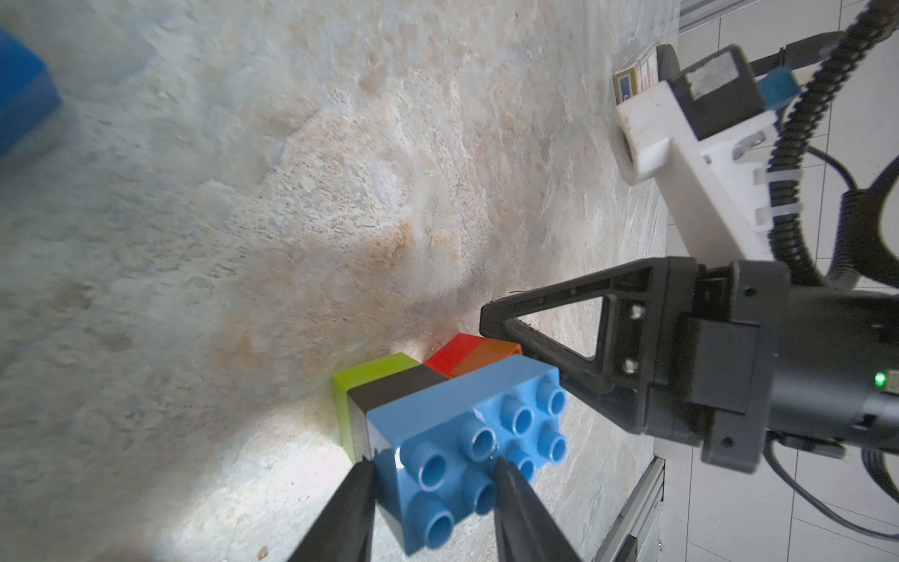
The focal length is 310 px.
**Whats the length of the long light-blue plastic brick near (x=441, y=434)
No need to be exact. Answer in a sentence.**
Measured along its longest side, the long light-blue plastic brick near (x=441, y=434) is about 6 cm.

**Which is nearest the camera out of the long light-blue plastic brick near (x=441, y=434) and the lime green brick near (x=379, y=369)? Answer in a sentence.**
Checking the long light-blue plastic brick near (x=441, y=434) against the lime green brick near (x=379, y=369), the one with less depth is the long light-blue plastic brick.

